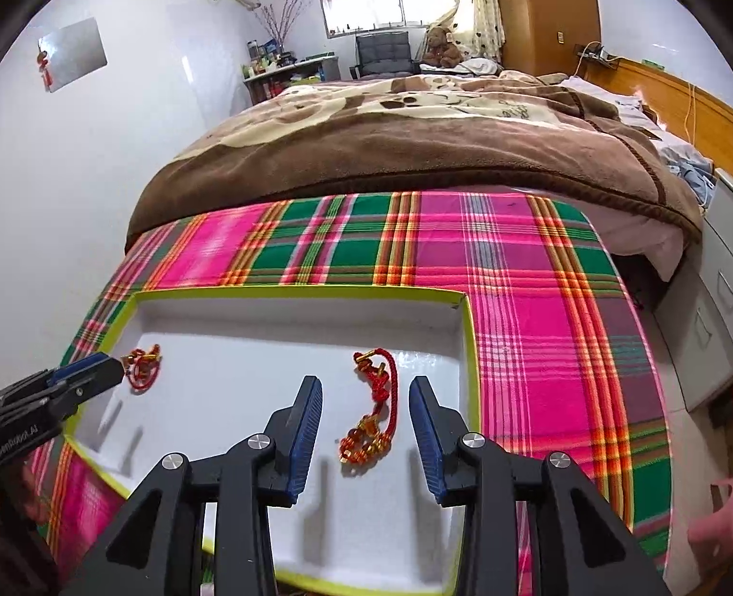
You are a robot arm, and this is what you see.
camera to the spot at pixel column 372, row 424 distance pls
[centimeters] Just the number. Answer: 13.6
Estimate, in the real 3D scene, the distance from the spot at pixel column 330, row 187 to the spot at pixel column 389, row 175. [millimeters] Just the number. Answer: 123
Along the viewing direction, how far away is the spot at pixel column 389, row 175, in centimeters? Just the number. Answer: 54.5
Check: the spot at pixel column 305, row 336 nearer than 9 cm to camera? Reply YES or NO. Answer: NO
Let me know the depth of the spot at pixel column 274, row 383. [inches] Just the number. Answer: 6.7
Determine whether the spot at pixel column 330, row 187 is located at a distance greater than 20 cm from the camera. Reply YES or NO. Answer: YES
